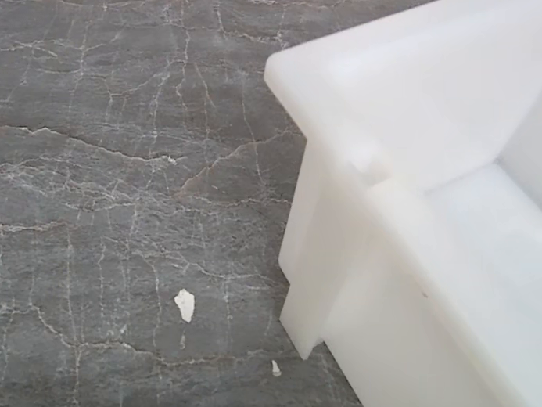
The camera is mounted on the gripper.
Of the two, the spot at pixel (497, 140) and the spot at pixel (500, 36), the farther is the spot at pixel (497, 140).
